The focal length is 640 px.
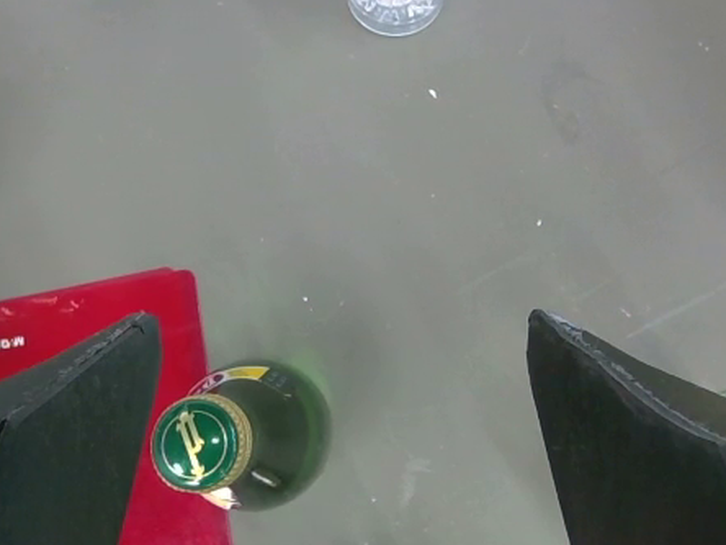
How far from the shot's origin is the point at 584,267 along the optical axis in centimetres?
38.5

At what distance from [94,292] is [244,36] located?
191 mm

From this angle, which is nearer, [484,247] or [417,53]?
[484,247]

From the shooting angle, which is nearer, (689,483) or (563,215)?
(689,483)

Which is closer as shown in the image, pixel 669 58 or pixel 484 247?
pixel 484 247

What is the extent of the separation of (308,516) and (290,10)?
0.32 meters

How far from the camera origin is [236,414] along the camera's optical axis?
0.613 ft

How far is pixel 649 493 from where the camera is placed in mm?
91

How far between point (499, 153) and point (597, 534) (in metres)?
0.32

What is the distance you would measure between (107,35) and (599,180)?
334 millimetres

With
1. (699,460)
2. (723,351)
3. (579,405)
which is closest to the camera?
(699,460)

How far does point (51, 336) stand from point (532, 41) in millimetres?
353

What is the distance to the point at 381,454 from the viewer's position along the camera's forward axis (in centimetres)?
35.9

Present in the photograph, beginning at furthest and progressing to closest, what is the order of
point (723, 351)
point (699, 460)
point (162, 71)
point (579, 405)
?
point (162, 71), point (723, 351), point (579, 405), point (699, 460)

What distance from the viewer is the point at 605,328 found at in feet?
1.24

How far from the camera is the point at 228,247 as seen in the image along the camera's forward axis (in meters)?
0.38

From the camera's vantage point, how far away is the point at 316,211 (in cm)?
38.9

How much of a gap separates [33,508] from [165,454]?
0.09m

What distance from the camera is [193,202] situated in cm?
38.9

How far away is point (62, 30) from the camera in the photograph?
0.41 metres

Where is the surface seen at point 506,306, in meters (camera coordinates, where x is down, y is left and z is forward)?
(0.020, -0.083, 0.379)

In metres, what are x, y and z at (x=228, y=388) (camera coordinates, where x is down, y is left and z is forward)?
(0.041, 0.049, 0.229)

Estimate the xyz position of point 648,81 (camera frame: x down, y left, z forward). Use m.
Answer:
(-0.124, -0.184, 0.413)
